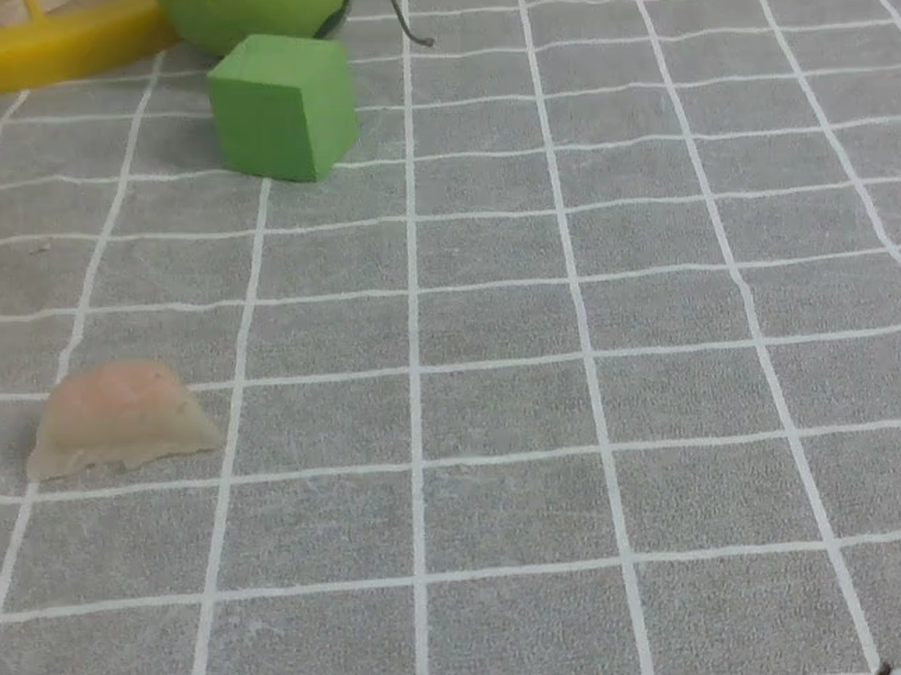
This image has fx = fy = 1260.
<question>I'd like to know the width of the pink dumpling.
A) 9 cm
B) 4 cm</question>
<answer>B)</answer>
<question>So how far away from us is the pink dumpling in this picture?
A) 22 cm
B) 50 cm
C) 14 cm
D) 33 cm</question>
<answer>D)</answer>
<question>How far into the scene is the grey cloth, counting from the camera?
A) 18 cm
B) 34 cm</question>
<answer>B)</answer>
